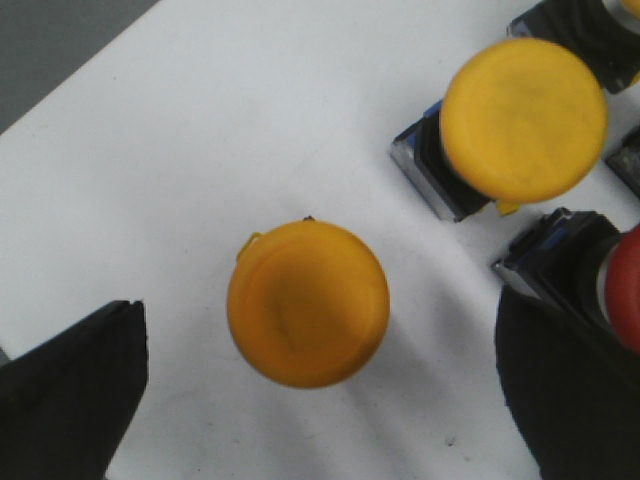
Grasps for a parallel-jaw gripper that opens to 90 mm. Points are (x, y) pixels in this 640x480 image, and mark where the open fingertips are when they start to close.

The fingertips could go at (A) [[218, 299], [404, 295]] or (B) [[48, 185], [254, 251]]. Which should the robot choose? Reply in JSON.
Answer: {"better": "A", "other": "finger_hits_object"}

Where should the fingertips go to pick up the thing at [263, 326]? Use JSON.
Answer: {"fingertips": [[209, 266], [413, 320]]}

